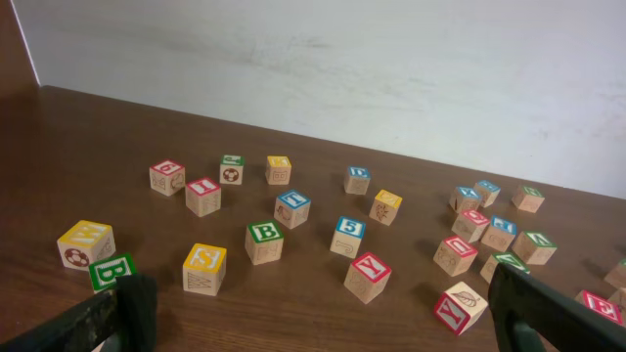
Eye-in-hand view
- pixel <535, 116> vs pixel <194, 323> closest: pixel <194, 323>
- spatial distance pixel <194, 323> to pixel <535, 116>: 0.638m
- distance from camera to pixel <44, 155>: 0.418m
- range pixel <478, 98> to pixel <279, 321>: 0.514m
